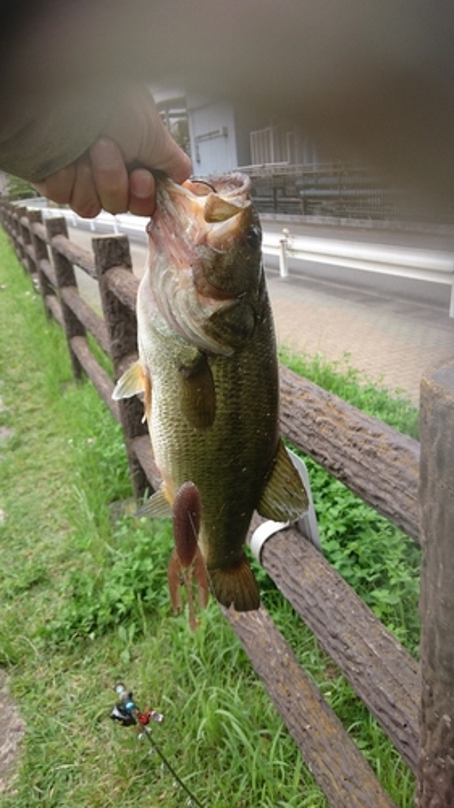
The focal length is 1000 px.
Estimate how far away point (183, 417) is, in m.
1.27
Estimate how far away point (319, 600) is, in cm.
163.4
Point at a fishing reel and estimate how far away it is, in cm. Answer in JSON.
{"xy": [131, 710], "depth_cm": 181.5}
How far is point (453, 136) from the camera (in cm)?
69.8
